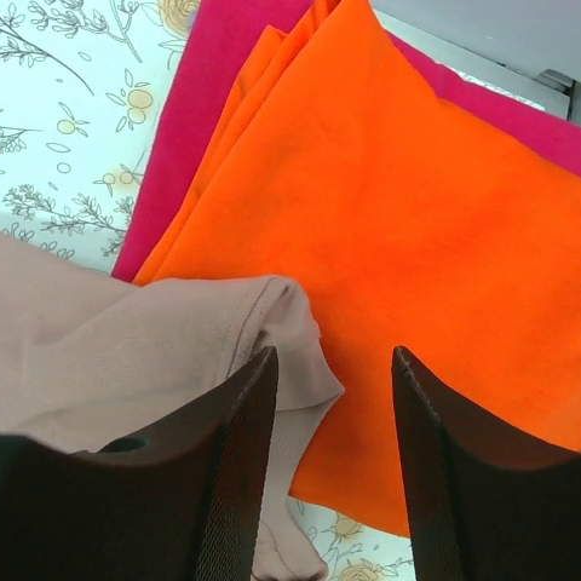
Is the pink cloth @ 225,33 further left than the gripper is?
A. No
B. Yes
B
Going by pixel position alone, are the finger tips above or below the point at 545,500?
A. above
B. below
A
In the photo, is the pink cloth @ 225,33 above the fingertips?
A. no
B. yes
B
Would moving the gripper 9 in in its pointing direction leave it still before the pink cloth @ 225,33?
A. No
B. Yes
A
